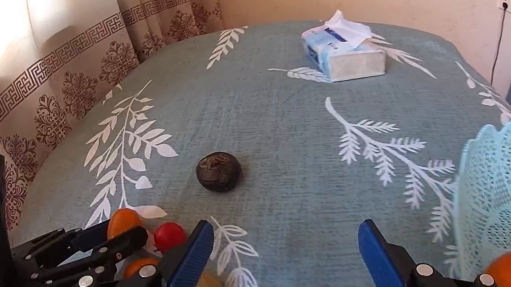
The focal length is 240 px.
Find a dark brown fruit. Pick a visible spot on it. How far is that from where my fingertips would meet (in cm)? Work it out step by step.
Where the fingertips would meet: pixel (285, 228), depth ≈ 12.9 cm
Dark brown fruit: pixel (219, 170), depth ≈ 20.2 cm
Forward = object depth − fingertip depth = 20.2 − 12.9 = 7.3 cm
Right of the fingertips ≈ -5.7 cm
Down from the fingertips ≈ -3.1 cm
Distance = √(forward² + right² + down²) = √(7.3² + (-5.7)² + (-3.1)²) = 9.8 cm
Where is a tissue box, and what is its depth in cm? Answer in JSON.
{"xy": [334, 55], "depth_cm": 28.0}
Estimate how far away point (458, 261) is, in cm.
13.2
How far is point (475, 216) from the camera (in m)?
0.142
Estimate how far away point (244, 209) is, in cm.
19.5
